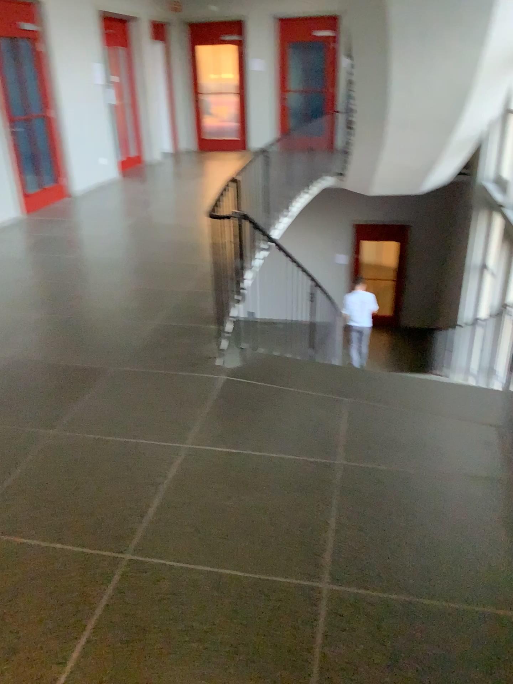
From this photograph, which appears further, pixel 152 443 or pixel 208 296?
pixel 208 296

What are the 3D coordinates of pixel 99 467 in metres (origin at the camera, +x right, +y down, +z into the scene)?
(-0.70, 0.59, 2.54)

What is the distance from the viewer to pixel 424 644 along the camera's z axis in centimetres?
173

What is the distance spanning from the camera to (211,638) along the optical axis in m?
1.76

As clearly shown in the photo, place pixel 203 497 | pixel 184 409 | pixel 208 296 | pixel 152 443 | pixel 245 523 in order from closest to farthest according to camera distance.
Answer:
pixel 245 523
pixel 203 497
pixel 152 443
pixel 184 409
pixel 208 296

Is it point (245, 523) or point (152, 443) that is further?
point (152, 443)

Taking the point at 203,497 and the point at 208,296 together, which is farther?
the point at 208,296

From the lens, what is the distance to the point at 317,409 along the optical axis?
9.71ft

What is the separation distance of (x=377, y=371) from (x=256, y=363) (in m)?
0.71

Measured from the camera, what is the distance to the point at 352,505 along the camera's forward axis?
228 centimetres

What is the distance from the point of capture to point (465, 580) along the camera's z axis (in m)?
1.93

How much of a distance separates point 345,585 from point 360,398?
1.26 metres

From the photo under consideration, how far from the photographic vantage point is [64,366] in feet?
11.2

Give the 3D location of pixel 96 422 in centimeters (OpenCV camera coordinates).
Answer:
(-80, 44, 287)

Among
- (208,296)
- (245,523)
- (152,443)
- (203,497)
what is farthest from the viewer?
(208,296)

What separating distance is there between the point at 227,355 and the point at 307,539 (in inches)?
62.9

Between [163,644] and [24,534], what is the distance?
757mm

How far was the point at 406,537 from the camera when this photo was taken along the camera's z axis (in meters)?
2.12

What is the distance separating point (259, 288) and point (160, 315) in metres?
0.92

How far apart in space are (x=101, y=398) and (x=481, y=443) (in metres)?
1.94

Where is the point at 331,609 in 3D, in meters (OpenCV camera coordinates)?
(0.25, 0.89, 1.84)

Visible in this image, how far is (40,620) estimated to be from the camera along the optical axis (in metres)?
1.83

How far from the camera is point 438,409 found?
292 cm
